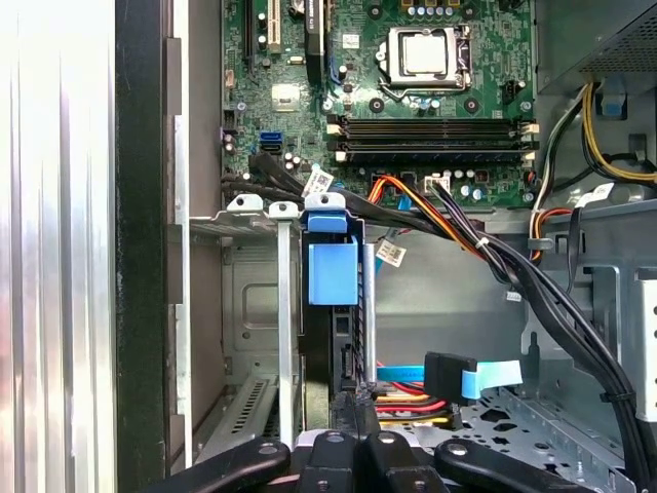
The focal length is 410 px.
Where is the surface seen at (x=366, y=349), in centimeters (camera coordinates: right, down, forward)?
(1.7, 4.5, 18.5)

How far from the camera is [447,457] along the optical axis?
10.6 centimetres

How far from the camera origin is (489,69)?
1.052 feet

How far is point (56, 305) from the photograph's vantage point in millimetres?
327

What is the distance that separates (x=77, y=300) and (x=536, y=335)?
35.1 centimetres

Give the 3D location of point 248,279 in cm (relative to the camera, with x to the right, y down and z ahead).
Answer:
(-6.4, 2.3, 32.8)

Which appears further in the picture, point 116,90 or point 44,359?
point 44,359

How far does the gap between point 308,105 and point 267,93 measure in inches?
1.31

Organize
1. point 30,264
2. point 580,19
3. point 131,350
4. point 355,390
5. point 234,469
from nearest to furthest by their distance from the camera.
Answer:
point 234,469
point 131,350
point 355,390
point 580,19
point 30,264

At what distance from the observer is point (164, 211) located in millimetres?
158

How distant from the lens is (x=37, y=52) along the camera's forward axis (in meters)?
0.33

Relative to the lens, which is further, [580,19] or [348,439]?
[580,19]

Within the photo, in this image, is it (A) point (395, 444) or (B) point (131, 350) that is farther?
(B) point (131, 350)

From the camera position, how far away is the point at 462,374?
0.400ft

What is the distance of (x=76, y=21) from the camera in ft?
1.09

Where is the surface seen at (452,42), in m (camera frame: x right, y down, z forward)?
(0.097, -0.164, 0.317)

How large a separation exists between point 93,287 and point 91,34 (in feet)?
0.68

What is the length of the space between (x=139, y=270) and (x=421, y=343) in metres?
0.24

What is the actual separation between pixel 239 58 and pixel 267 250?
15.2 cm

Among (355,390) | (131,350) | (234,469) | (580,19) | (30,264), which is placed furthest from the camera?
(30,264)

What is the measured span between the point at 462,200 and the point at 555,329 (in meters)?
0.13

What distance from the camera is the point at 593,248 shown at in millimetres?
253

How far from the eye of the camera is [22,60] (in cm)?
32.9
